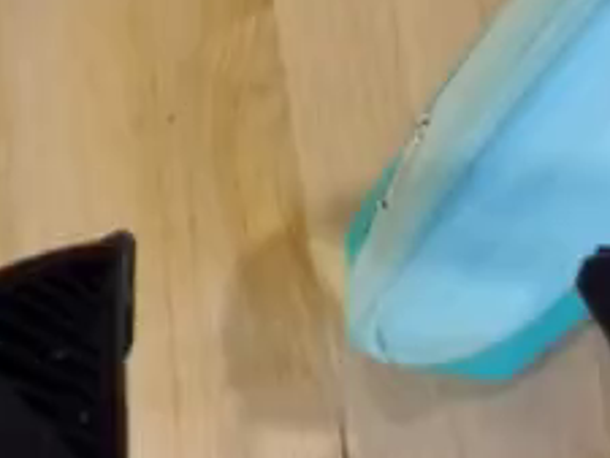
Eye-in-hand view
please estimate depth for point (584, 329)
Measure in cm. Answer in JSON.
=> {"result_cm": 35.2}
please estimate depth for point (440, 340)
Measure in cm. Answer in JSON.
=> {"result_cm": 29.1}
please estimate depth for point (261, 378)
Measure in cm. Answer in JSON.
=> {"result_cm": 37.9}
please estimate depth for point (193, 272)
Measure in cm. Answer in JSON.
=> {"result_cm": 39.2}
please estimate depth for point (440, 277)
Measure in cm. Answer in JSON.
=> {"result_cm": 27.6}
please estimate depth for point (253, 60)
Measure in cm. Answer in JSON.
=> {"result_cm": 39.7}
